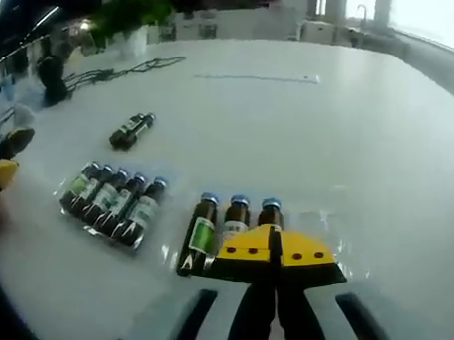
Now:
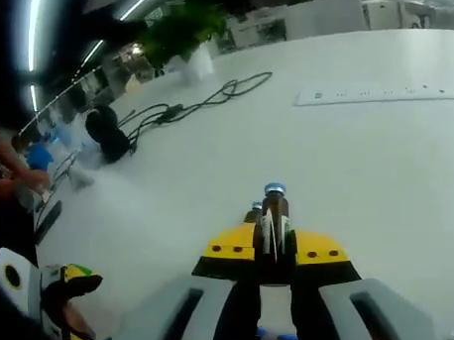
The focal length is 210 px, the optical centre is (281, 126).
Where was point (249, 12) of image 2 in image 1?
[197, 11]
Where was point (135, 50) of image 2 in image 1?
[83, 25]
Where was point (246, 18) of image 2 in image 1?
[193, 16]
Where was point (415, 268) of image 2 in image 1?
[220, 155]
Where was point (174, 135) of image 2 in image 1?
[103, 88]
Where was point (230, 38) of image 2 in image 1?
[173, 32]
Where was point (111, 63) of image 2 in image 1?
[59, 34]
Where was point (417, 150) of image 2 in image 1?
[257, 102]
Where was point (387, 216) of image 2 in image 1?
[214, 128]
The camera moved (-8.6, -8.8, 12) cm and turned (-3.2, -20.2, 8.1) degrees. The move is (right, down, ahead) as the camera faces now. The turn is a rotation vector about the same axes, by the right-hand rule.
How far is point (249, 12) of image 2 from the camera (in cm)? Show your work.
In image 1: (197, 11)
Lens distortion: too large to triangulate
Estimated depth ~ 441.0 cm
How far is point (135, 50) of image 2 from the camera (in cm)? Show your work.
In image 1: (83, 25)
Lens distortion: too large to triangulate
Estimated depth ~ 409.5 cm
